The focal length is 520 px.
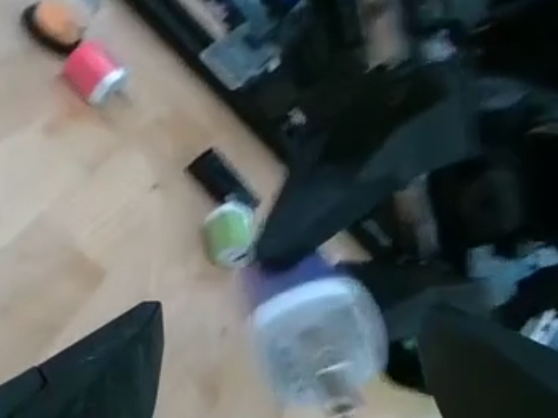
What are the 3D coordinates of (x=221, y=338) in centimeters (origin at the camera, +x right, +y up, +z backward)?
(-3.6, -8.0, -31.9)

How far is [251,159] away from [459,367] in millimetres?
414

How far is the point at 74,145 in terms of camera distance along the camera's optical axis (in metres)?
0.323

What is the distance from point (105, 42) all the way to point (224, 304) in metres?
0.242

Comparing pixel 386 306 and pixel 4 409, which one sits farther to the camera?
pixel 386 306

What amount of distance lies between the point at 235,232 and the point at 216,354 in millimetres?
86

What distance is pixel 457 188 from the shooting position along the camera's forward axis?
19.1cm

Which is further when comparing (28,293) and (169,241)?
(169,241)

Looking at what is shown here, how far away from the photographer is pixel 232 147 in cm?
48.0

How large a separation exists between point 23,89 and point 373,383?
0.339 metres

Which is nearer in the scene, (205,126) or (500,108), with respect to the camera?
(500,108)

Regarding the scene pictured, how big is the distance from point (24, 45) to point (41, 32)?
1.7 cm

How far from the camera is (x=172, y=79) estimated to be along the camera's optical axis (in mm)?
471

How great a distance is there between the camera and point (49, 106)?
0.326 meters

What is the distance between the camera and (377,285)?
177 millimetres

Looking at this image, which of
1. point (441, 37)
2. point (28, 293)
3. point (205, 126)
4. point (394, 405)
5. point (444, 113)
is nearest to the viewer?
point (444, 113)

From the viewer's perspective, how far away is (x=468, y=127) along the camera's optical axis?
16.5 cm

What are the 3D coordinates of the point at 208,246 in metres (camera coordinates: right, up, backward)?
(-0.051, -0.027, -0.365)

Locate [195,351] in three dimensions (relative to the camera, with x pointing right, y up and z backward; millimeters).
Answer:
(-49, -83, -297)

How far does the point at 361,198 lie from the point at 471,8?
0.276 ft

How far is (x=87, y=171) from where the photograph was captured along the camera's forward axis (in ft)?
1.043

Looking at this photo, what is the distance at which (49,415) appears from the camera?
0.058 metres

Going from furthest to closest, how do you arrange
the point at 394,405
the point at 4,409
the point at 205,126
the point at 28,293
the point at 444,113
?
the point at 205,126 > the point at 394,405 > the point at 28,293 > the point at 444,113 > the point at 4,409
